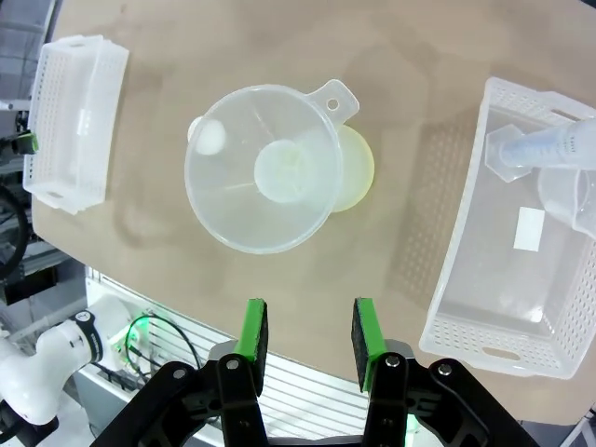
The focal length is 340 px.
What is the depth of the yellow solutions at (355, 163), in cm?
38.6
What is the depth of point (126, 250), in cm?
53.2
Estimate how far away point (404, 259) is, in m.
0.392
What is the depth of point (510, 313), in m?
0.362
